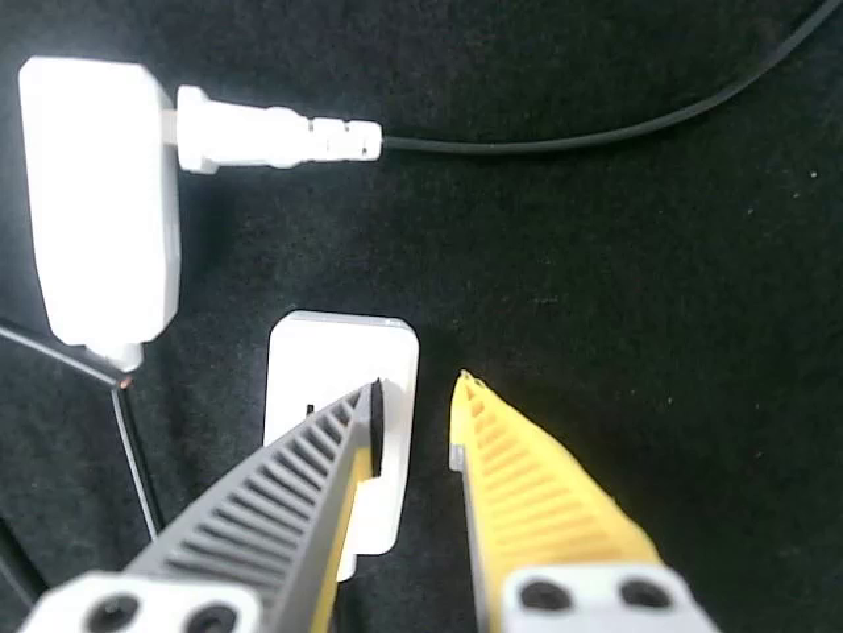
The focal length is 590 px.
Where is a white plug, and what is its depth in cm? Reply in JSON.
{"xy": [275, 136], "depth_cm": 11.7}
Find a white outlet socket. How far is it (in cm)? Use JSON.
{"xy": [335, 361], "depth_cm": 12.9}
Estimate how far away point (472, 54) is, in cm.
12.0
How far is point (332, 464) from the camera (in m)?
0.103
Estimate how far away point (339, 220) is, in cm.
12.5
